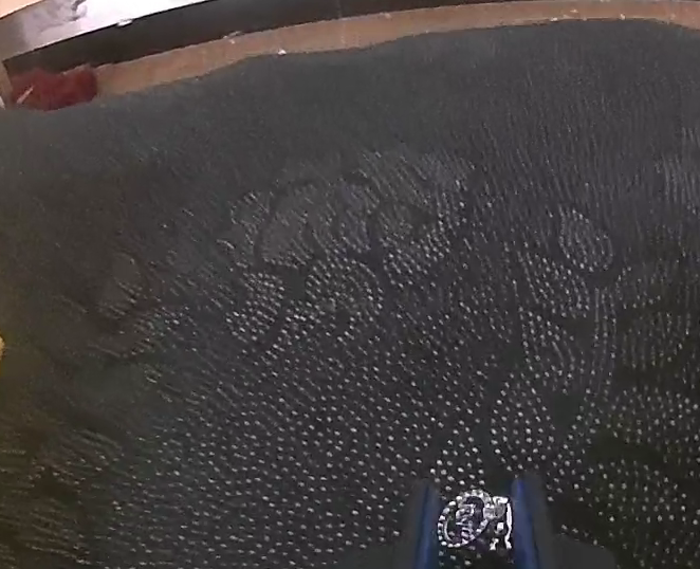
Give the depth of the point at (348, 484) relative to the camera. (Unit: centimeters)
16.2cm
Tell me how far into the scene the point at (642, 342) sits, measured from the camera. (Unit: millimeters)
175mm
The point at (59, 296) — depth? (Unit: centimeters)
23.6cm
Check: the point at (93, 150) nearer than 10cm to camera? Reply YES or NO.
NO
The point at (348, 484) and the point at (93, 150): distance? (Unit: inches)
9.2in
